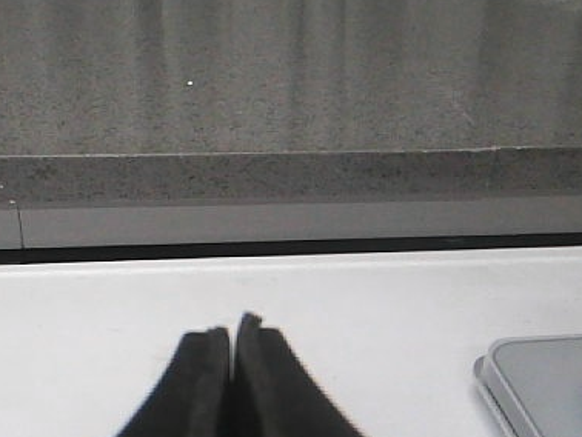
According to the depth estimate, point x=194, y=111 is 63.7 centimeters from the camera.
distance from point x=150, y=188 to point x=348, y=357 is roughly 19.5 centimeters
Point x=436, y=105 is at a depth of 67.6 centimeters.
